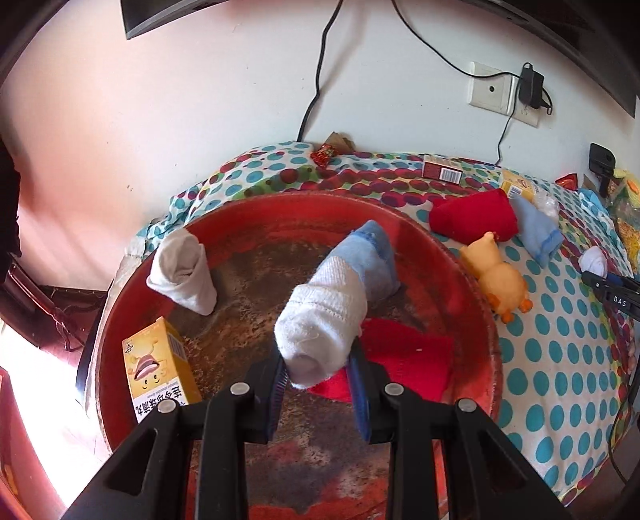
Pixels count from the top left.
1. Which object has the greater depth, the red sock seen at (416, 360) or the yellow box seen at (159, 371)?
The yellow box
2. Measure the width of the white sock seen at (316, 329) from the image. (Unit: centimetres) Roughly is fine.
About 4 cm
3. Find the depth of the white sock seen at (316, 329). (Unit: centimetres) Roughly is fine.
About 10 cm
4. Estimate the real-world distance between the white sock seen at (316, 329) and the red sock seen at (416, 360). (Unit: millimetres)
About 60 mm
